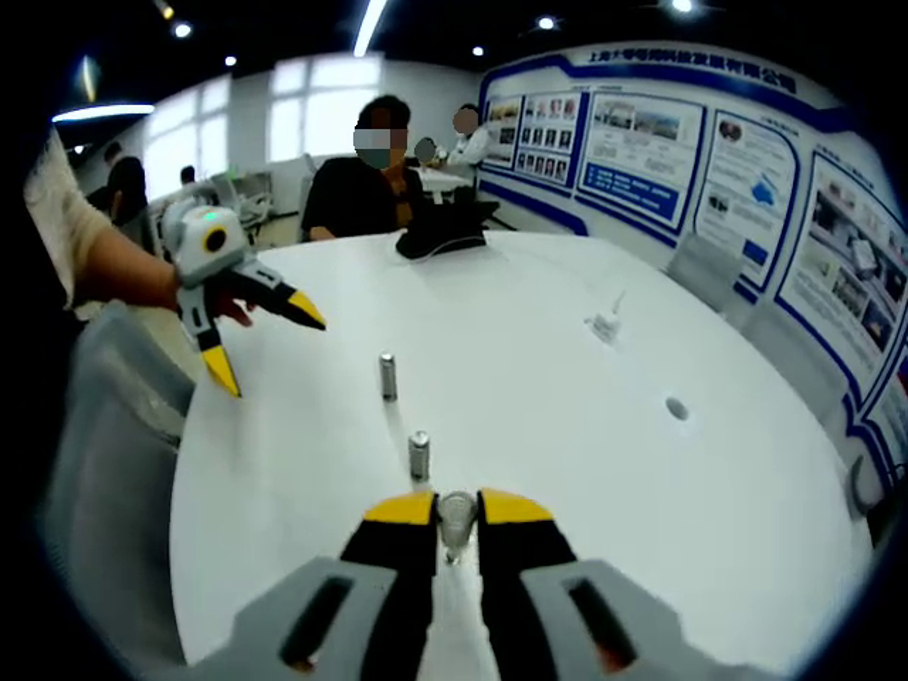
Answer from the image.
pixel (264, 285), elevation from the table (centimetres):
10.9
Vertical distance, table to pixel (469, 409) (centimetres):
0.0
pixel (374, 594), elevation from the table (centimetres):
16.3
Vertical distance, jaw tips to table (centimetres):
10.5
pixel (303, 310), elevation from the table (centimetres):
8.8
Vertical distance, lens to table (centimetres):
23.0
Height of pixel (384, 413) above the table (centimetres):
0.0
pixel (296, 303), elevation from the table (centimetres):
9.3
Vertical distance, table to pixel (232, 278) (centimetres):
12.1
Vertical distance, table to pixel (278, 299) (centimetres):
9.7
